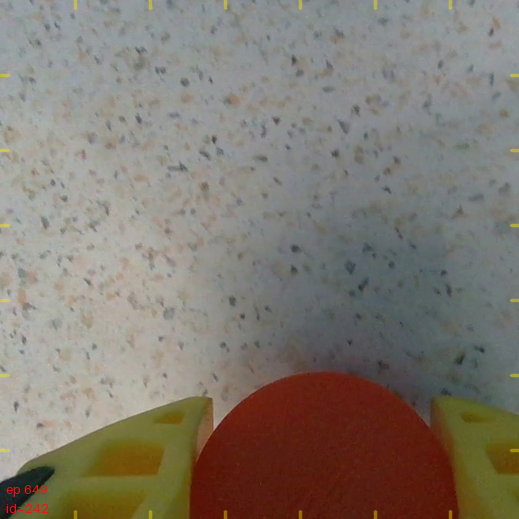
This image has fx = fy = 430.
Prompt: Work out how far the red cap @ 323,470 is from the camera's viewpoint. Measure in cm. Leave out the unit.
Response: 7.2

